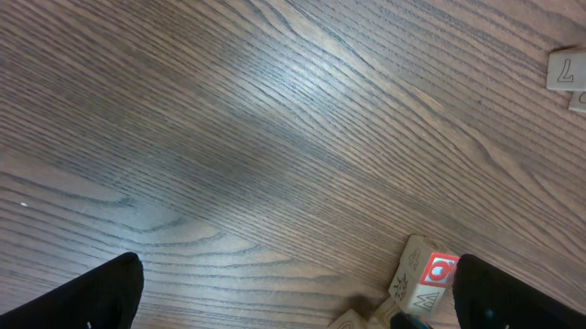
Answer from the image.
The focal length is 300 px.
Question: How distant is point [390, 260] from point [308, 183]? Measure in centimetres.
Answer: 11.2 cm

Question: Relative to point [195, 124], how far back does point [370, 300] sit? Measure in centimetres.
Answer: 7.9 cm

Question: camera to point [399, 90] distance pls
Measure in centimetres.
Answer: 22.1 cm

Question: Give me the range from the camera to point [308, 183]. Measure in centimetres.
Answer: 22.8 cm

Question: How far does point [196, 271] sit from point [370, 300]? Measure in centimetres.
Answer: 16.0 cm

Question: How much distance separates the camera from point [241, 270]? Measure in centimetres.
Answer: 23.8 cm

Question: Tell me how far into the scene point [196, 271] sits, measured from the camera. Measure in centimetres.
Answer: 23.0 cm

